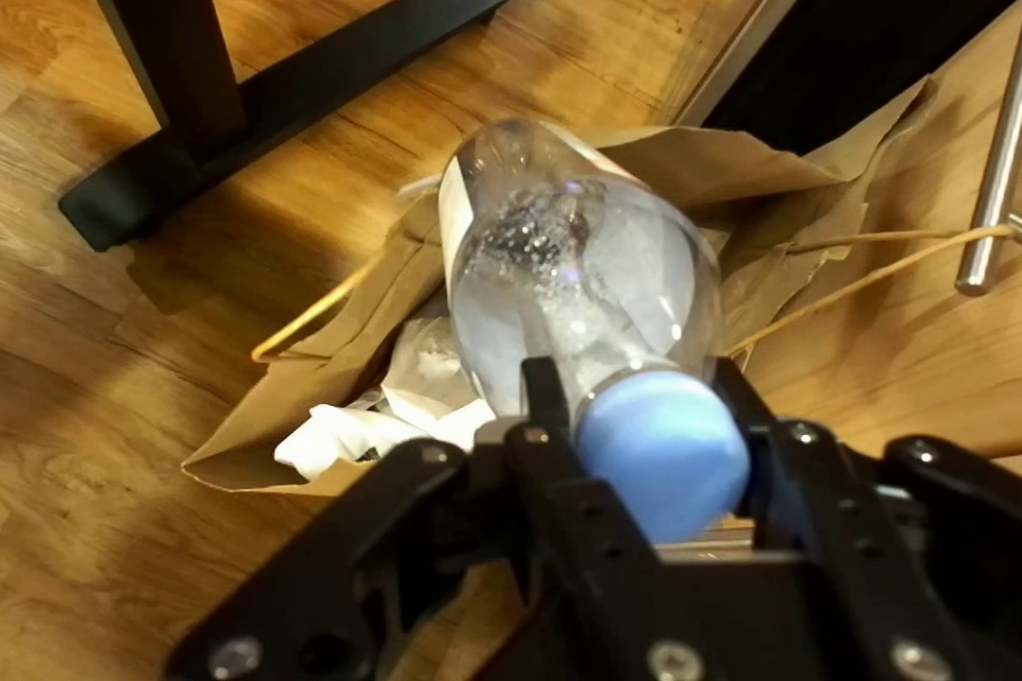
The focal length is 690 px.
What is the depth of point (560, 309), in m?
0.176
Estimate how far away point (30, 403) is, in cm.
77.4
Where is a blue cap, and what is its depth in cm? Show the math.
Pixel: (660, 443)
Opposite edges: (610, 386), (723, 513)
Size in the image = √((723 - 610)² + (513 - 386)²) = 170 px
True size ≈ 3.4 cm
Distance = focal length × true size / size in the image = 690 × 3.4 / 170 = 13.8 cm
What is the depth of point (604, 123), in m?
1.026
